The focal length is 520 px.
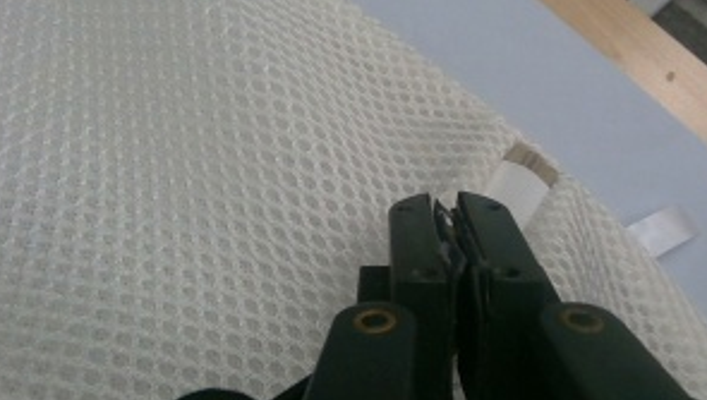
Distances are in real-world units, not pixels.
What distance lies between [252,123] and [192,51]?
2.1 cm

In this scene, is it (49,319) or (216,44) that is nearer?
(49,319)

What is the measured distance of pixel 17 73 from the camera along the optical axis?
0.103m

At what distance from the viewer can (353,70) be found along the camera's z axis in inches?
5.01

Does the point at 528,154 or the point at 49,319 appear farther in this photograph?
the point at 528,154

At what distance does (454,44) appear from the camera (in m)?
0.153

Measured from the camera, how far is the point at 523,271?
0.074m

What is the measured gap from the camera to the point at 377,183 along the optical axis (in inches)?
4.25

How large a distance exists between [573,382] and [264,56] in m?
0.090

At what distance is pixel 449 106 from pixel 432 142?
0.012 meters

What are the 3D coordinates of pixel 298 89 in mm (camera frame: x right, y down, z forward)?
(-12, -24, 116)

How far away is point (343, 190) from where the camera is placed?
0.341ft

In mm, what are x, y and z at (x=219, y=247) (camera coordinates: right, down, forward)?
(-24, 9, 95)

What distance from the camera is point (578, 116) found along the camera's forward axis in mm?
150

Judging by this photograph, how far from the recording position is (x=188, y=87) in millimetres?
108

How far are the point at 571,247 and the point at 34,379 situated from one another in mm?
94

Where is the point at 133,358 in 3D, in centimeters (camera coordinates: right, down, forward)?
(-3.5, 2.5, 8.6)

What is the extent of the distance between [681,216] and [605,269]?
0.066 metres

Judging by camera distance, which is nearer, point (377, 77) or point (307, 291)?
point (307, 291)

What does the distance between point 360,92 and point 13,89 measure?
0.224ft

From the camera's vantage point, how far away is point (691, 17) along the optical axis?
1.201m
